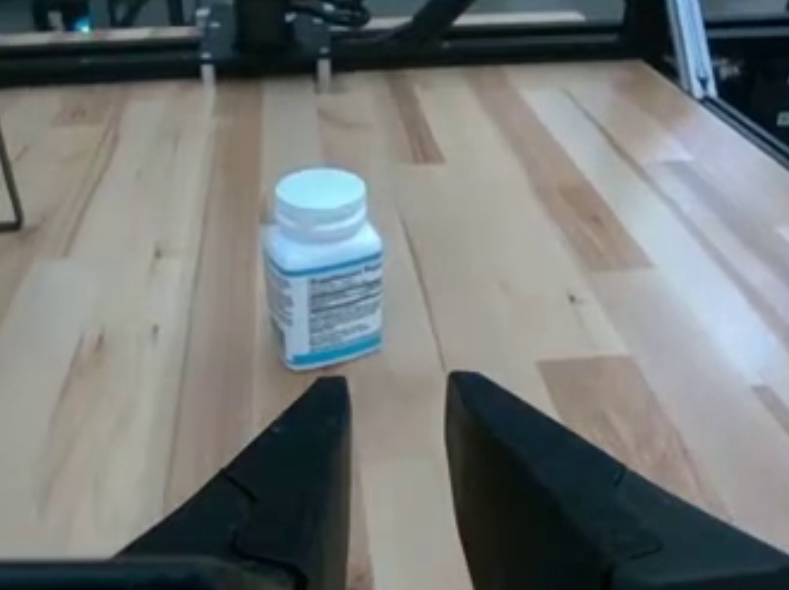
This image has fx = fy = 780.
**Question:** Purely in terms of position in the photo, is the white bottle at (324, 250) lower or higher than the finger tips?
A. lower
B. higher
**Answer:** B. higher

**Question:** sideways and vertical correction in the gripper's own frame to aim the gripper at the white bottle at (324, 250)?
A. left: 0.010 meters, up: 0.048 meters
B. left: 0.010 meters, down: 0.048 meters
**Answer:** B. left: 0.010 meters, down: 0.048 meters

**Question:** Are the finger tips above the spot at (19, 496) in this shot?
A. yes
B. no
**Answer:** A. yes

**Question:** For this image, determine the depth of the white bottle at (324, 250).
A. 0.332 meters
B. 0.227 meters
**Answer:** A. 0.332 meters

